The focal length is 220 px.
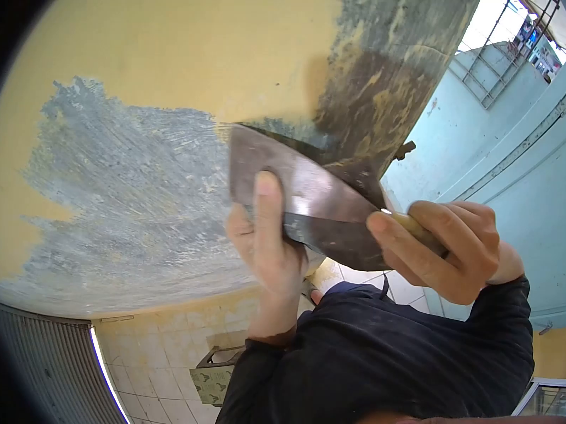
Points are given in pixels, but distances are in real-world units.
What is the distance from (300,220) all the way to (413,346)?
0.749 feet

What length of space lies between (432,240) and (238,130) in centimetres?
15.9

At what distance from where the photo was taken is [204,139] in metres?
0.14

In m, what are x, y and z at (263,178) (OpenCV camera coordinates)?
(-0.014, -0.024, 0.156)

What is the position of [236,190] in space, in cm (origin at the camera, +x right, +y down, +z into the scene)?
(-3.9, -1.8, 17.9)

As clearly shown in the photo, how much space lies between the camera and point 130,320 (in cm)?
138.1

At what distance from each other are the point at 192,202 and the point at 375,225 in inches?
6.93

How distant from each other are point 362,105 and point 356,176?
0.210 ft

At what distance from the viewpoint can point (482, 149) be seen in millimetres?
755

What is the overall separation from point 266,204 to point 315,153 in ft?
0.25

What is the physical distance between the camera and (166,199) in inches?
7.66

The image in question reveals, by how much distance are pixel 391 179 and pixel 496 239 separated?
1871 millimetres

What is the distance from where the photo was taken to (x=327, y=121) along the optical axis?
0.532 ft

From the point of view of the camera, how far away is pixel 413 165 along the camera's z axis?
1383 millimetres

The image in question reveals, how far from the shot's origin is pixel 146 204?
0.613 ft

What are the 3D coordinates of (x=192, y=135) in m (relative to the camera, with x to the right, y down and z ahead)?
(-0.065, -0.053, 0.136)

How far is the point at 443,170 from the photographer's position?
111.2 centimetres

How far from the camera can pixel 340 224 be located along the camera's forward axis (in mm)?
173
